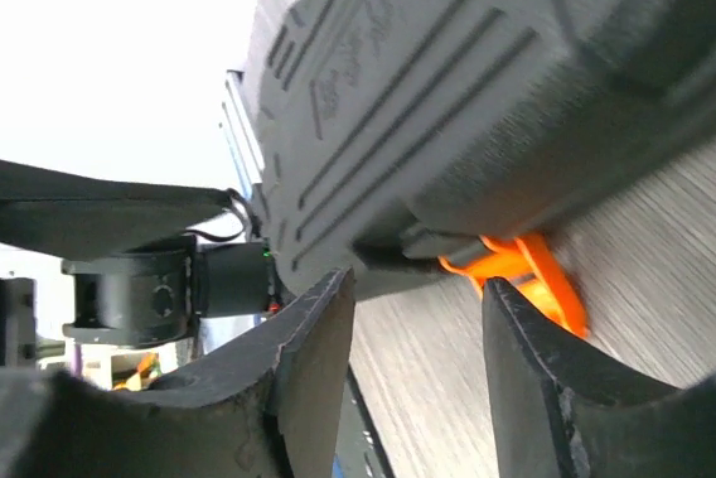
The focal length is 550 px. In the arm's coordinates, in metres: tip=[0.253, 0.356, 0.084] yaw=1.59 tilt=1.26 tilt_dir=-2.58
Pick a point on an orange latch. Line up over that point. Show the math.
Orange latch: pixel (522, 261)
Where the gripper would land: (591, 280)
Offset right in the picture ≈ -0.016 m
Offset up in the picture ≈ 0.006 m
Picture right, in the arm's axes = (cos(yaw), sin(yaw)) = (cos(1.59), sin(1.59)) = (-0.019, 1.000)
Picture up, in the arm's axes = (-sin(yaw), cos(yaw)) = (-1.000, -0.019)
Move = offset right × picture right + offset up × picture up = -0.016 × (-0.019, 1.000) + 0.006 × (-1.000, -0.019) = (-0.006, -0.016) m
Target = tip + move = (0.253, 0.356) + (-0.006, -0.016) = (0.247, 0.340) m
Distance to move = √((-0.006)² + (-0.016)²) = 0.017 m
Lined up already (within 0.02 m)? 0.017 < 0.02, so yes
